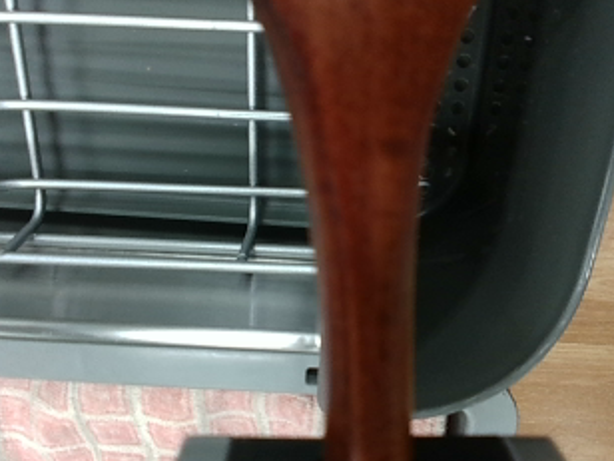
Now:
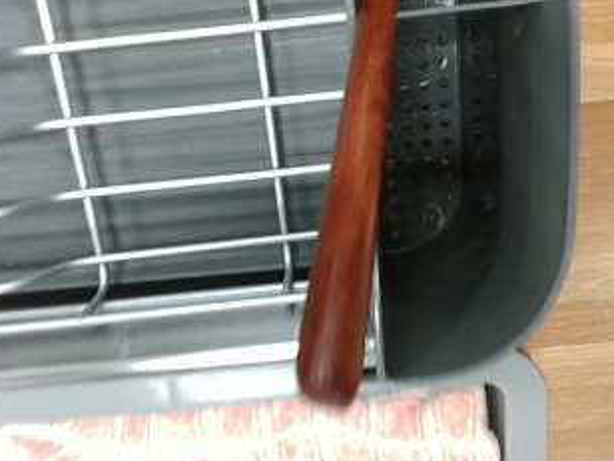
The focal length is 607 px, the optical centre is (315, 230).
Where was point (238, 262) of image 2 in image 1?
[197, 208]
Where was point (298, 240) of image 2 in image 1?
[267, 196]
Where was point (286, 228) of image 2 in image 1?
[255, 180]
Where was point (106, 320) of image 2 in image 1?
[32, 260]
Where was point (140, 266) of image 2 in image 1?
[86, 195]
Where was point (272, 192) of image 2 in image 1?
[244, 135]
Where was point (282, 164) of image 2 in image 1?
[260, 105]
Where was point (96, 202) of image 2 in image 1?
[38, 115]
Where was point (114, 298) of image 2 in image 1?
[48, 231]
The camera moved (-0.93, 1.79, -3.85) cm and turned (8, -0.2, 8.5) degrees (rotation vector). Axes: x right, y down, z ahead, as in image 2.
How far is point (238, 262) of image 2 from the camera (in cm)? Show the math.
In image 1: (197, 208)
Lens distortion: small
Without the rotation = (197, 208) rotated by (-8, 0.2, -8.5) degrees = (203, 310)
Shift in y = 310 − 262 = 48 px
Pixels from centre = 310 − 230 = 80 px
Depth = (focal length × move down − pixels from centre × move ahead) / shift = (607 × 1.79 − 80 × (-3.85)) / 48 = (1086.53 − (-308)) / 48 = 1394.53 / 48 = 29.1 cm
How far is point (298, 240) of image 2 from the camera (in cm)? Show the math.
In image 1: (267, 196)
Lens distortion: small
Without the rotation = (267, 196) rotated by (-8, 0.2, -8.5) degrees = (271, 288)
Shift in y = 288 − 240 = 48 px
Pixels from centre = 288 − 230 = 58 px
Depth = (focal length × move down − pixels from centre × move ahead) / shift = (607 × 1.79 − 58 × (-3.85)) / 48 = (1086.53 − (-223.3)) / 48 = 1309.83 / 48 = 27.3 cm
